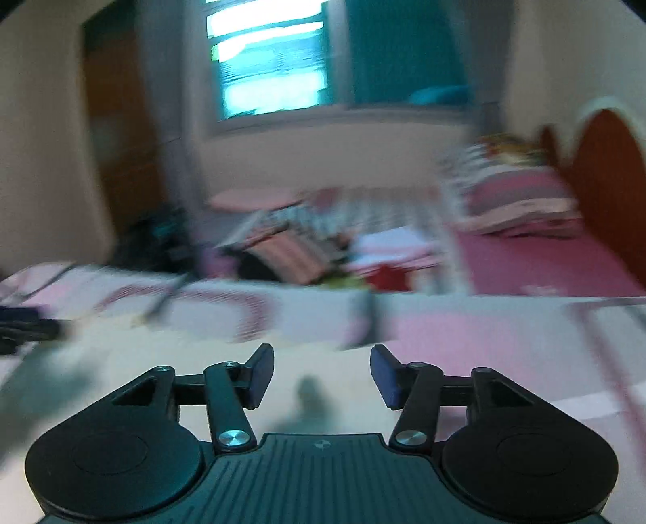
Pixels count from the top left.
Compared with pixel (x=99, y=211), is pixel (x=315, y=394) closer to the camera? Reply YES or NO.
YES.

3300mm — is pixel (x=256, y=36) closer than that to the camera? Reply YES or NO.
YES.

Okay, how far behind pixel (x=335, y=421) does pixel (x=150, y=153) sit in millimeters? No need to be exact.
1434

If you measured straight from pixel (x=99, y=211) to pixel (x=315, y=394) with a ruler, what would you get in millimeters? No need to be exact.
2564

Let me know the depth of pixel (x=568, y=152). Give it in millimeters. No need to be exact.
960

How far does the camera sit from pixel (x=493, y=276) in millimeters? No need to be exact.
756

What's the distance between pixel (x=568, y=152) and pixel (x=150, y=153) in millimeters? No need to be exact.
2369

